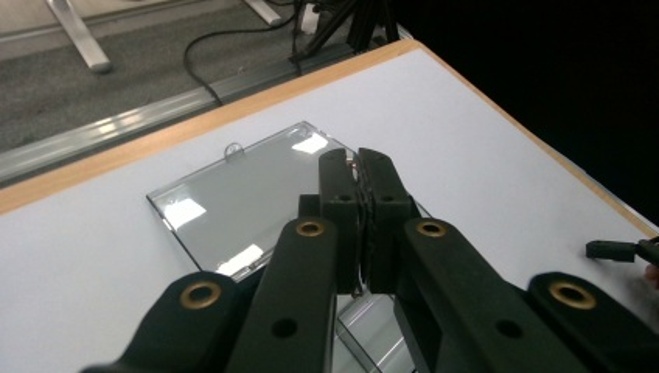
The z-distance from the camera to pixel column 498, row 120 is 0.482 meters.
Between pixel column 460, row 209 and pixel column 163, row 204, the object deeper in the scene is pixel column 460, row 209.
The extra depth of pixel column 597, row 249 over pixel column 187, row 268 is 0.087 meters.
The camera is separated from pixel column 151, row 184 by 0.311 meters.
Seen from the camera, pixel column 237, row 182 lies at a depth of 0.328 meters.
